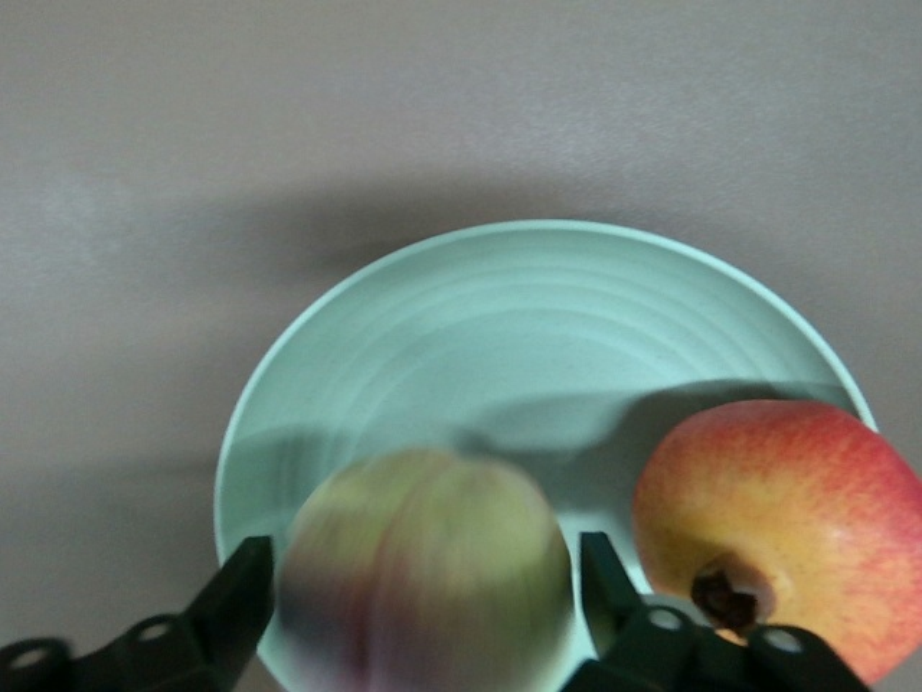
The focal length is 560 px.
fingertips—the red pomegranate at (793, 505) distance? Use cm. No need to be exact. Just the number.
10
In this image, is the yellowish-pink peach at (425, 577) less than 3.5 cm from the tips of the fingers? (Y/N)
N.
